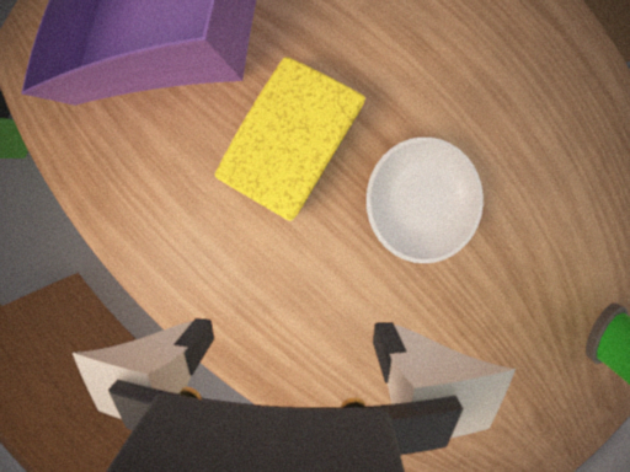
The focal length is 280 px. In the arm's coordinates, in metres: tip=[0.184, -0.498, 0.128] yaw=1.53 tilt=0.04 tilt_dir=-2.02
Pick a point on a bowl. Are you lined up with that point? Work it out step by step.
Bowl: pixel (425, 199)
Where the gripper would land: (313, 249)
Gap right in the picture ~ 0.092 m
Gap up in the picture ~ 0.043 m
Picture right, in the arm's axes = (cos(yaw), sin(yaw)) = (cos(1.53), sin(1.53)) = (0.041, 0.999)
Picture up, in the arm's axes = (-sin(yaw), cos(yaw)) = (-0.999, 0.041)
Move = gap right * picture right + gap up * picture up = 0.092 * (0.041, 0.999) + 0.043 * (-0.999, 0.041) = (-0.039, 0.094) m
Target = tip + move = (0.184, -0.498) + (-0.039, 0.094) = (0.145, -0.404) m
Length of the move = sqrt((-0.039)**2 + 0.094**2) = 0.102 m
Lined up (within 0.02 m)? 0.102 >= 0.02, so no
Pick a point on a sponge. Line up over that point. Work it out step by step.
Sponge: pixel (289, 137)
Where the gripper would land: (313, 249)
Gap right in the picture ~ -0.015 m
Gap up in the picture ~ 0.087 m
Picture right, in the arm's axes = (cos(yaw), sin(yaw)) = (cos(1.53), sin(1.53)) = (0.041, 0.999)
Picture up, in the arm's axes = (-sin(yaw), cos(yaw)) = (-0.999, 0.041)
Move = gap right * picture right + gap up * picture up = -0.015 * (0.041, 0.999) + 0.087 * (-0.999, 0.041) = (-0.088, -0.011) m
Target = tip + move = (0.184, -0.498) + (-0.088, -0.011) = (0.096, -0.509) m
Length of the move = sqrt((-0.088)**2 + (-0.011)**2) = 0.089 m
Already lined up (within 0.02 m)? 0.089 >= 0.02, so no
